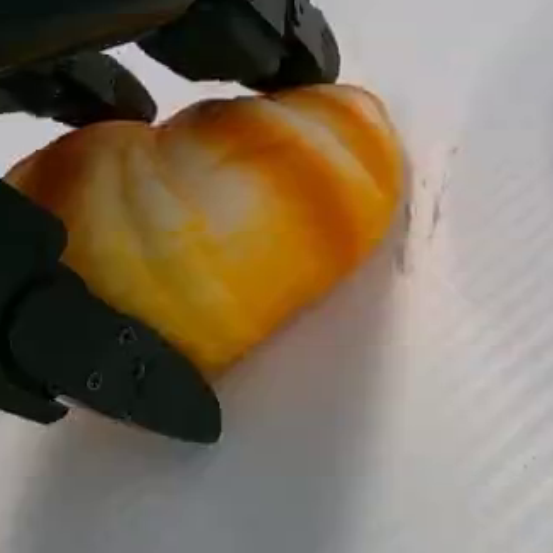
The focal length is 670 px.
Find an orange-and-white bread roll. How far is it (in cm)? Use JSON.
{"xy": [216, 220], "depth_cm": 13.4}
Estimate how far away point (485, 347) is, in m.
0.14
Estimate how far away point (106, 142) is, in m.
0.14
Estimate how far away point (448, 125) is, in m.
0.19
